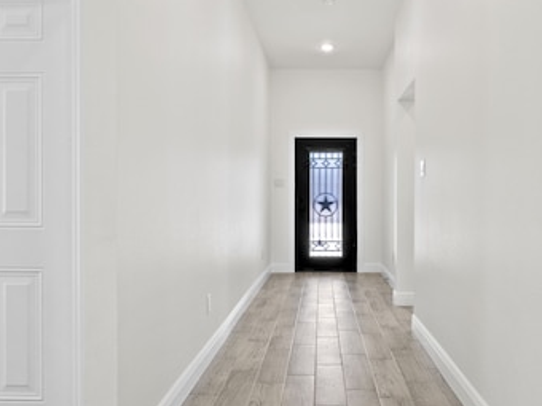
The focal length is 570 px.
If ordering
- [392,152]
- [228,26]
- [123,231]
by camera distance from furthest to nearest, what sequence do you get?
[392,152]
[228,26]
[123,231]

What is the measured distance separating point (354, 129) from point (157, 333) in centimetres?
580

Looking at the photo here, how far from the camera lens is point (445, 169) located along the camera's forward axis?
3.34 metres

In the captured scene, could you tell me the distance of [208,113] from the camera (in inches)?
144

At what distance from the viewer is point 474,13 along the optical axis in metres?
2.64

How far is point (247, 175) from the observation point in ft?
18.4

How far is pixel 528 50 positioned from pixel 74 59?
1603 millimetres

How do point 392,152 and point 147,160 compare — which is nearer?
point 147,160

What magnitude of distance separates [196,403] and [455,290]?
1.47 meters

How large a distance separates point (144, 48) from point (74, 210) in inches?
28.0

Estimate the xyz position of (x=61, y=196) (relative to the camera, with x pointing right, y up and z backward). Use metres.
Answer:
(-0.79, 0.02, -2.27)

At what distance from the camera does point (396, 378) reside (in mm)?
3282

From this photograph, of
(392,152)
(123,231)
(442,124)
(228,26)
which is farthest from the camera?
(392,152)

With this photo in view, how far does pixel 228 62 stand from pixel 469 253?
257cm

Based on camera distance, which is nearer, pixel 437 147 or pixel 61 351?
pixel 61 351

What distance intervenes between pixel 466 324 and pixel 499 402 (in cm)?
57

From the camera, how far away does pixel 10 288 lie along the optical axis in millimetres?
2304

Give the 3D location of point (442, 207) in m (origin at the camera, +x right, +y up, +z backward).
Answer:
(1.06, -0.03, -3.42)

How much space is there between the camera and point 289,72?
26.2ft

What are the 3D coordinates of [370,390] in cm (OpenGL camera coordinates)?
(55, -102, -307)

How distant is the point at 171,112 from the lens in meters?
2.77

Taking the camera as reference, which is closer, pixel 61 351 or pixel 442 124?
pixel 61 351

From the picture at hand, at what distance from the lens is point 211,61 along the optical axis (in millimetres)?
3774
